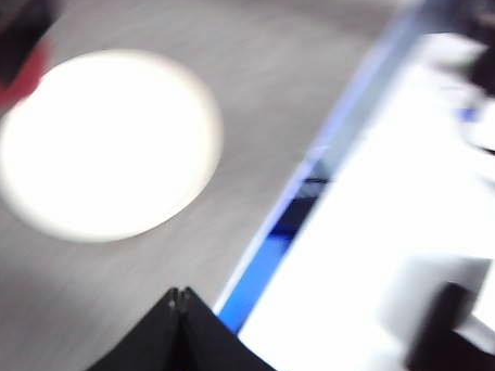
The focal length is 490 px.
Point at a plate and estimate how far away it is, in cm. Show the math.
Pixel: (109, 145)
Edges: (29, 225), (187, 70)
Apparent size = √((187 − 29)² + (225 − 70)²) = 221 px
Real size ≈ 23.1 cm
Depth = focal length × real size / apparent size = 490 × 23.1 / 221 = 51.2 cm
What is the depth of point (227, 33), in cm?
55.3
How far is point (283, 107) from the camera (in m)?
0.51
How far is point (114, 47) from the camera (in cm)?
53.9
